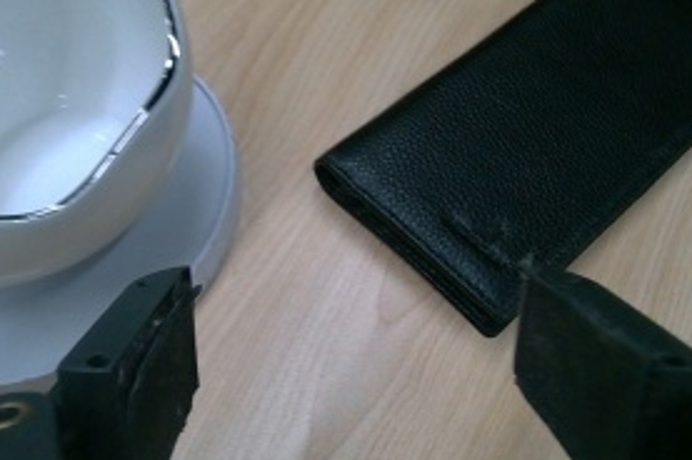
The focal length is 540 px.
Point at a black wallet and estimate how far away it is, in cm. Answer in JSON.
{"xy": [493, 171], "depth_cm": 20.6}
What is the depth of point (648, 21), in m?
0.238
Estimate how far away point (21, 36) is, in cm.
20.8
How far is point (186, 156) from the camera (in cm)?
21.9
